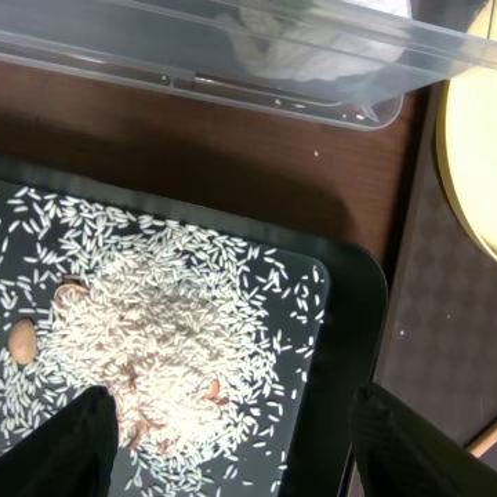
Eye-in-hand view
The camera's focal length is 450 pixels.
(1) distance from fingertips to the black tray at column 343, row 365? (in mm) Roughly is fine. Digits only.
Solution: 154
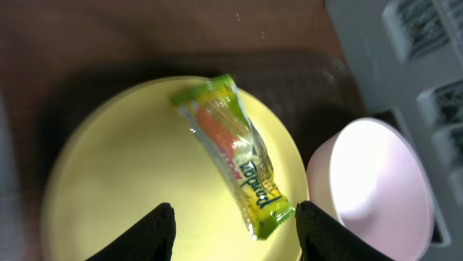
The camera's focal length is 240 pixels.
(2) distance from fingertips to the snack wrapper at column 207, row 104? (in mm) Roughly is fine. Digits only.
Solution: 110
